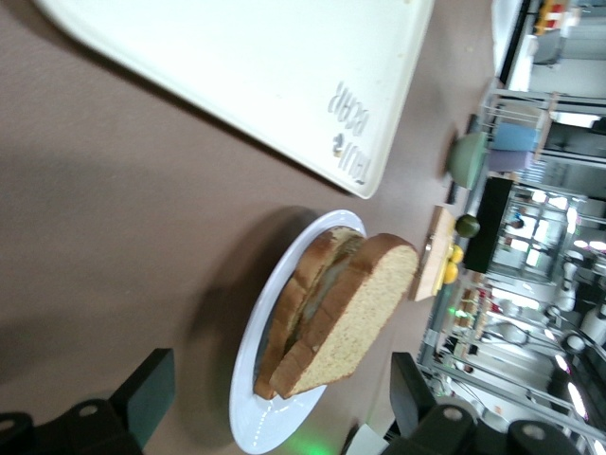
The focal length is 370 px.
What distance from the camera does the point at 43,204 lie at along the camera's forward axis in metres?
0.144

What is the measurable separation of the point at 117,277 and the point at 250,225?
4.01 inches

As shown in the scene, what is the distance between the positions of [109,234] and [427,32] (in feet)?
1.568

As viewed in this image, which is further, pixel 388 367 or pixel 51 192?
pixel 388 367

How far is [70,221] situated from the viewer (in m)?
0.155

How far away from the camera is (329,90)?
0.988 feet

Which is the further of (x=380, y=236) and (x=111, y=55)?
(x=380, y=236)

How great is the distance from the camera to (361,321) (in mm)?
296

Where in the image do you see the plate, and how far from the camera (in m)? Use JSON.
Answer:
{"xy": [248, 398], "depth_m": 0.272}

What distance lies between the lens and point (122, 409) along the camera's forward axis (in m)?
0.114

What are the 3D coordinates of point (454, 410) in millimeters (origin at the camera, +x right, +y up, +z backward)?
(42, -51, -104)

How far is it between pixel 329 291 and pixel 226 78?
155 millimetres

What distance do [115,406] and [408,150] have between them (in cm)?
51.6

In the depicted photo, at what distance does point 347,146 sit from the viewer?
361 millimetres

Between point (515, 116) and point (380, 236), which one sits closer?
point (380, 236)

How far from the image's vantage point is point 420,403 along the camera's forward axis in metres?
0.114

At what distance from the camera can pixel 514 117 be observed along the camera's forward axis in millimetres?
1052

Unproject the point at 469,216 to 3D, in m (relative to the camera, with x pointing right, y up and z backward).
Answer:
(0.480, 0.044, -1.076)
